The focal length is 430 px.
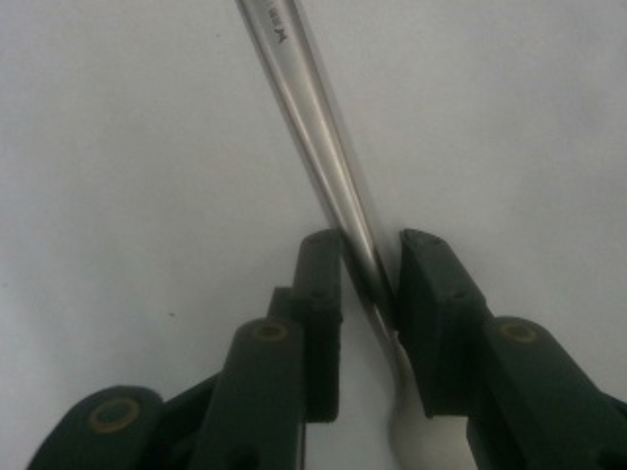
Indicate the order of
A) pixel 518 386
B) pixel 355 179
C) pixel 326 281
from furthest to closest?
pixel 355 179, pixel 326 281, pixel 518 386

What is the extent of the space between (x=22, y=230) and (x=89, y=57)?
0.048 meters

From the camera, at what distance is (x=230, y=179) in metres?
0.110

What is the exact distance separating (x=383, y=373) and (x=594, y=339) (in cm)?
5.8

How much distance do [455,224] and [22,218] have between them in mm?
112

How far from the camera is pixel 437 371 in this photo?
0.068 m

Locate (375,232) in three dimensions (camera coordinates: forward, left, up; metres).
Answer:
(0.095, -0.014, 0.001)

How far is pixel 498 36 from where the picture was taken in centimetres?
10.5

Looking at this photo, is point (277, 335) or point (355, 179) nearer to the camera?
point (277, 335)

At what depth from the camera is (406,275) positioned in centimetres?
8.7

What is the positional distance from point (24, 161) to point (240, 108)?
0.057m

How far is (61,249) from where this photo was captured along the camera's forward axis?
0.113 m

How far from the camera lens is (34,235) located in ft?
0.372

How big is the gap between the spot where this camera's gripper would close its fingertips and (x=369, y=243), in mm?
20

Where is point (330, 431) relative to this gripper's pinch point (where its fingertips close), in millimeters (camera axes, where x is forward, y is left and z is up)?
(0, 9, -45)

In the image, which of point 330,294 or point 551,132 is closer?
point 330,294

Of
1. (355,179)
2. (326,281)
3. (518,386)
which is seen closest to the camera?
(518,386)

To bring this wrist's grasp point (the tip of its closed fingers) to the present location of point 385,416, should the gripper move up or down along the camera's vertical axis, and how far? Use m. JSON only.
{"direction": "down", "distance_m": 0.038}

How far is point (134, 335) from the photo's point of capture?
0.113 meters

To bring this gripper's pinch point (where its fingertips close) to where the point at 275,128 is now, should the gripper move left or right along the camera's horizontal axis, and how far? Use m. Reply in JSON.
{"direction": "left", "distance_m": 0.024}

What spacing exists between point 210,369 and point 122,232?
4.2cm

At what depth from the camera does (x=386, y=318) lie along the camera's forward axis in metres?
0.093

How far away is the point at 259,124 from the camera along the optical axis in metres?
0.109

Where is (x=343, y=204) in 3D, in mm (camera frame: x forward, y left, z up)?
(98, -7, 7)

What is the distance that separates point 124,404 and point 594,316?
0.110 meters

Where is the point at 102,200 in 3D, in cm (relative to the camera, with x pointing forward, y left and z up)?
(11.2, 5.4, 0.9)
